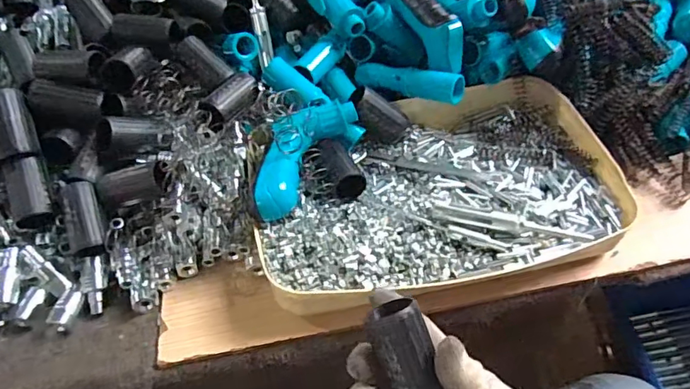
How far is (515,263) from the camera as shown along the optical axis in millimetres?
407

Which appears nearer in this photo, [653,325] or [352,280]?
[352,280]

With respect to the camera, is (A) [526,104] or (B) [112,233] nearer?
(B) [112,233]

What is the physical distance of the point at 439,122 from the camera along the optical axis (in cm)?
54.9

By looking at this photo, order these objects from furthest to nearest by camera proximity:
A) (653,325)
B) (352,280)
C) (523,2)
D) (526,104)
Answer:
(653,325)
(526,104)
(523,2)
(352,280)

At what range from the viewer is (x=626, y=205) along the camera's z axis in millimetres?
426

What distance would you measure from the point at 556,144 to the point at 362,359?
333mm

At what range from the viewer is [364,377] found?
0.943ft

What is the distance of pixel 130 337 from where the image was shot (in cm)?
42.8

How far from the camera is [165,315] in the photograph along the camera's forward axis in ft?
1.424

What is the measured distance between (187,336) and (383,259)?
0.180 meters

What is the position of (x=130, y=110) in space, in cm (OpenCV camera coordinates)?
(-20.4, -7.9, 46.6)

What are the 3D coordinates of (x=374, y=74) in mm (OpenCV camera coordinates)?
(33, -130, 533)

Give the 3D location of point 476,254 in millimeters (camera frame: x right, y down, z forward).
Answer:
(110, 50, 410)

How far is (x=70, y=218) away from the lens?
43.3cm

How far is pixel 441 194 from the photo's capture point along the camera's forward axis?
45.6 cm

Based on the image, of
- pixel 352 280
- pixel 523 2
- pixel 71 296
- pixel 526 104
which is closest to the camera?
pixel 352 280

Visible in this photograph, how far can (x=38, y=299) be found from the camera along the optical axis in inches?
17.29

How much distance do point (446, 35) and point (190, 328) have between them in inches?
14.35

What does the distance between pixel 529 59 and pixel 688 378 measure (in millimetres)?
489

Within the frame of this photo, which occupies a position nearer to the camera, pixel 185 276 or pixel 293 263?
pixel 293 263

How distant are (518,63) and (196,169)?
1.126 feet

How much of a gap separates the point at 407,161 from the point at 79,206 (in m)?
0.309
